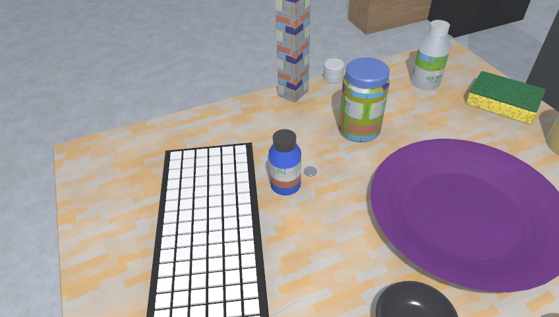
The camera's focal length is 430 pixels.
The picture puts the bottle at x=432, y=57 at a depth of 70.4 centimeters.
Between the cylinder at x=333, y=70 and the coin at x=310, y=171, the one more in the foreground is the coin.
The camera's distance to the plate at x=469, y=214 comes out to 54.8 centimeters.
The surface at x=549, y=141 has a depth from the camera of 63.7 centimeters.
